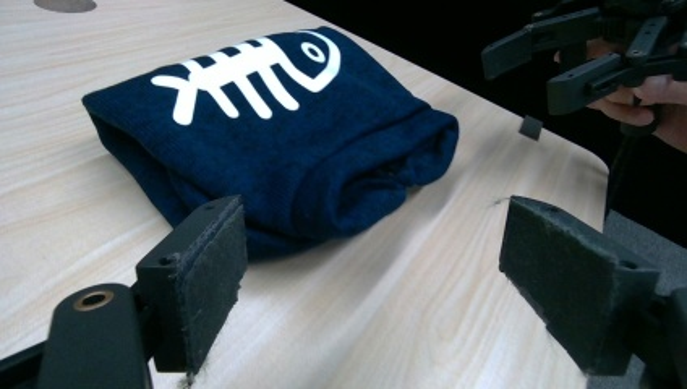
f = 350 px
### Quick sanity check: pixel (277, 72) more than 9.4 cm out from the camera? Return a boolean.
True

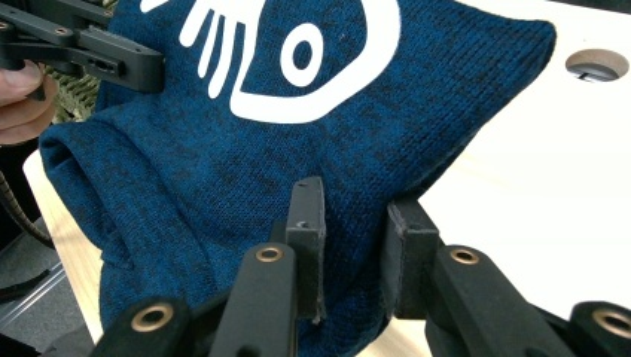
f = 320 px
### Quick sanity check: pixel (402, 255) more than 10 cm out from the camera? Return a boolean.
False

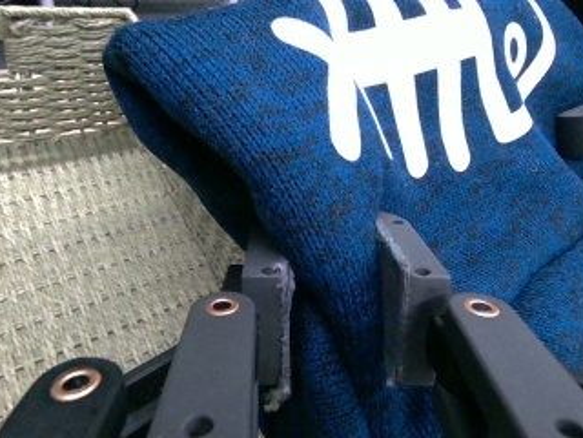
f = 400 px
### Quick sanity check: pixel (571, 83) more than 8.6 cm out from the camera? Return a boolean.
True

